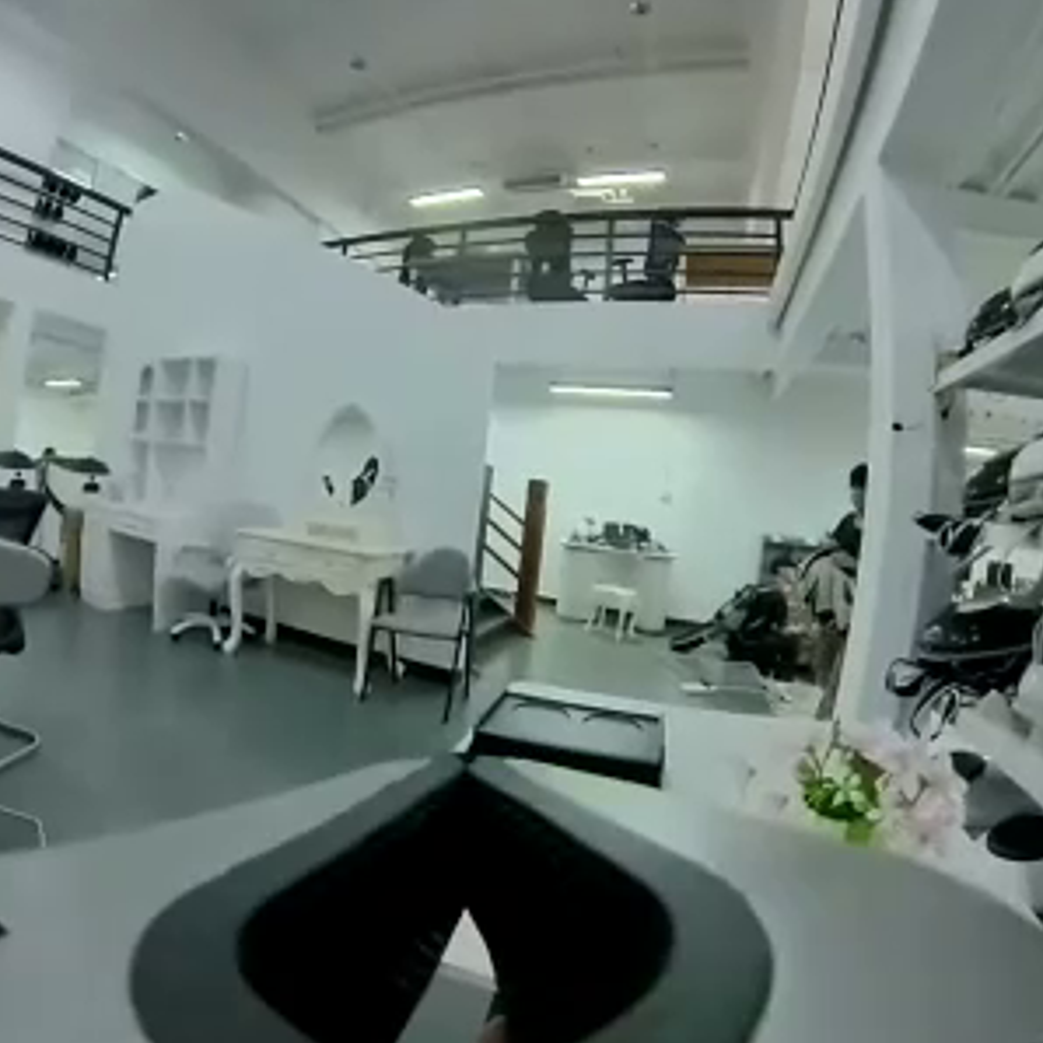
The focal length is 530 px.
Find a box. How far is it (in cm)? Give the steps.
Position in the image: (565, 733)
Endpoints: (484, 713), (663, 747)
Apparent size = √((663 − 484)² + (747 − 713)²) = 182 px
Real size ≈ 24.4 cm
Depth = focal length × real size / apparent size = 530 × 24.4 / 182 = 71.1 cm
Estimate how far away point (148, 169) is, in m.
5.631
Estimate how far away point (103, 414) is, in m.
4.119
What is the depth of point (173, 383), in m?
3.657
